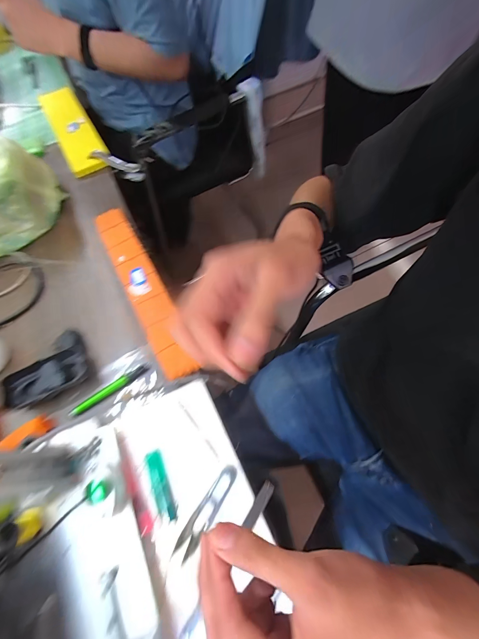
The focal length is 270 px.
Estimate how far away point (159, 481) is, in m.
0.311
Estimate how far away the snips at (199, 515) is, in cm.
30.5
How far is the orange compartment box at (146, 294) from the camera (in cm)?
43.7
